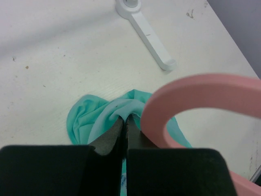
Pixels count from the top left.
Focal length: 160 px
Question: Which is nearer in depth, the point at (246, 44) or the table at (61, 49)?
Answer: table at (61, 49)

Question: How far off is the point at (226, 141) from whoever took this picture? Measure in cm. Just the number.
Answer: 40.1

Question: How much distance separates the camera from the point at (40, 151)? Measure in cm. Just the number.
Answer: 3.8

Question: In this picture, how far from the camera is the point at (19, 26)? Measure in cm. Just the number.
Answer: 30.8

